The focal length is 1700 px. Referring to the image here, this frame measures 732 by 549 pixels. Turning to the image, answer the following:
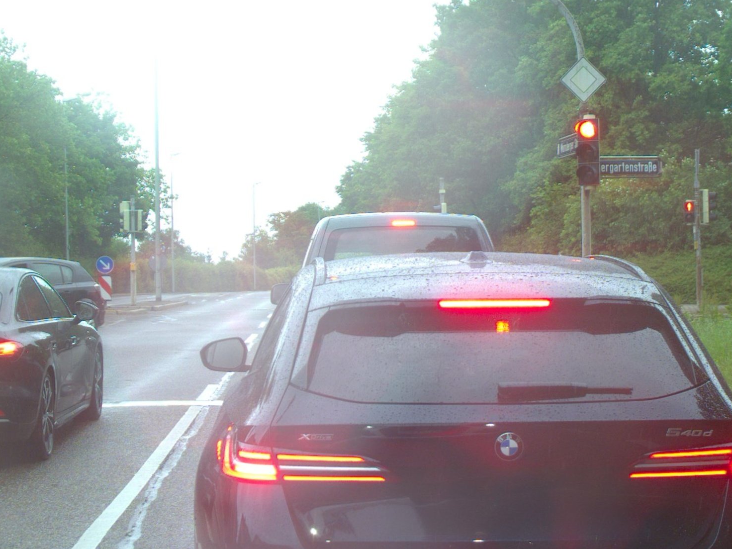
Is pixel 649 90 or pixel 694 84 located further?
pixel 649 90

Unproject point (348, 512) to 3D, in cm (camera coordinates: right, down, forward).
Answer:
(-5, 66, 479)

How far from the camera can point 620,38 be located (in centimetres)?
6854

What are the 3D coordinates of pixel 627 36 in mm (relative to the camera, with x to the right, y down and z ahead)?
(9424, -8531, 61355)

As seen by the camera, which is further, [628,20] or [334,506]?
[628,20]

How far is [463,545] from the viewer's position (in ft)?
15.8

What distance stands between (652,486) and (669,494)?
53 mm

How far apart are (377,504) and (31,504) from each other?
19.9 ft

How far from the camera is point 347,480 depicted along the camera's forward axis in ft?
15.9

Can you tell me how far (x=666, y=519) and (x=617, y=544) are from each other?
0.60 ft

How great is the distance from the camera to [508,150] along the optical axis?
65.3m

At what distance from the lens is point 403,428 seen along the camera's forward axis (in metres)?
4.86

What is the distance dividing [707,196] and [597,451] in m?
46.7

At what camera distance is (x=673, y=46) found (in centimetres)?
6202

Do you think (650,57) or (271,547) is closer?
(271,547)

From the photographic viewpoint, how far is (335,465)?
15.9ft

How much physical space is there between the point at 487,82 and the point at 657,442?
6249 cm

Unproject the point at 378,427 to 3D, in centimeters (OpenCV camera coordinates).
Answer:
(3, 44, 488)

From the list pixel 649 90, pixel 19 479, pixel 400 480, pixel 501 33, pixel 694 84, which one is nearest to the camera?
pixel 400 480

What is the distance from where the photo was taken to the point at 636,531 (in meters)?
4.78

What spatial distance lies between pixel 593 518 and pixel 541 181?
54356 mm

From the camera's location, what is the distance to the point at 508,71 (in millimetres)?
68215

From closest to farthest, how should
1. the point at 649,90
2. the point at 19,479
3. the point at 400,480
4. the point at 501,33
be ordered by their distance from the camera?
the point at 400,480 → the point at 19,479 → the point at 649,90 → the point at 501,33
